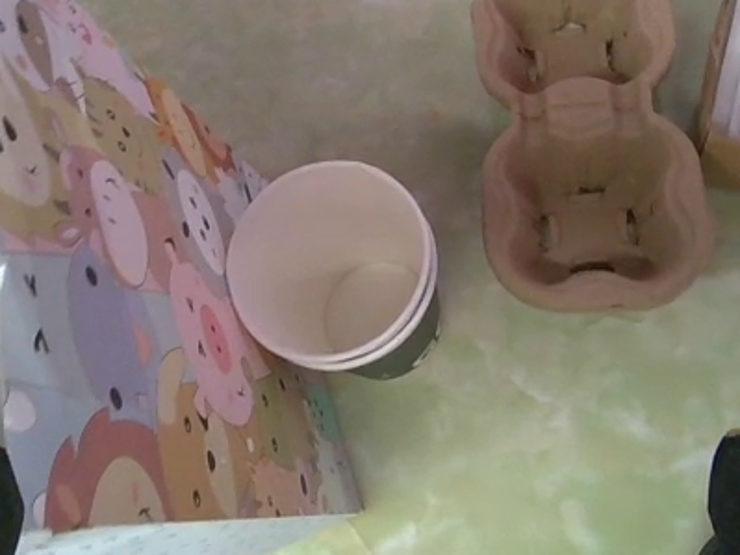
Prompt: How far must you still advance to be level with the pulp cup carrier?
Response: about 28.1 centimeters

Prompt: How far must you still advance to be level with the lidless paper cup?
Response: about 27.5 centimeters

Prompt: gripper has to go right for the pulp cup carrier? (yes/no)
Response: yes

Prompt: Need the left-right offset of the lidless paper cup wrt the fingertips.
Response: left: 0.9 centimeters

